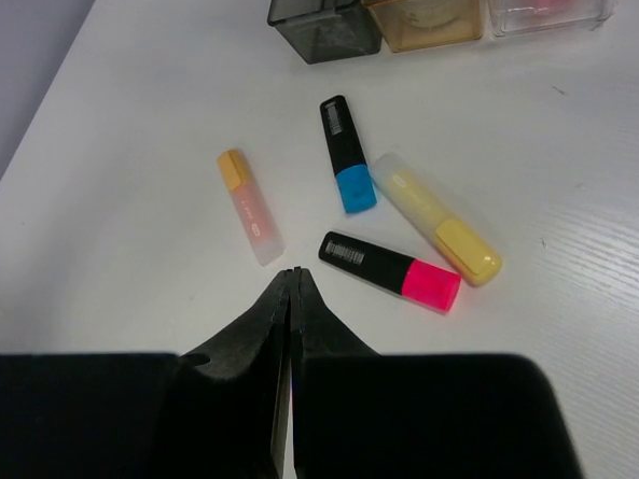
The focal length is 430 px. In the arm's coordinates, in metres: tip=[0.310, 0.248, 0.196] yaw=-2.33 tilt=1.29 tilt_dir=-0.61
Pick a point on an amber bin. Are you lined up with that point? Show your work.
Amber bin: at (422, 18)
Going straight down, the gripper lands at: (418, 333)
Gap right in the image ≈ 0.040 m
Gap up in the image ≈ 0.218 m
Image right, in the arm's axes = (cos(yaw), sin(yaw)) = (cos(-2.33), sin(-2.33)) = (-0.688, -0.725)
Image up, in the arm's axes = (-sin(yaw), cos(yaw)) = (0.725, -0.688)
Move = gap right × image right + gap up × image up = 0.040 × (-0.688, -0.725) + 0.218 × (0.725, -0.688) = (0.131, -0.179) m
New position = tip + move = (0.310, 0.248) + (0.131, -0.179) = (0.441, 0.069) m
Length of the move = √(0.131² + (-0.179)²) = 0.222 m
Lined up (within 0.02 m)? 0.222 ≥ 0.02, so no
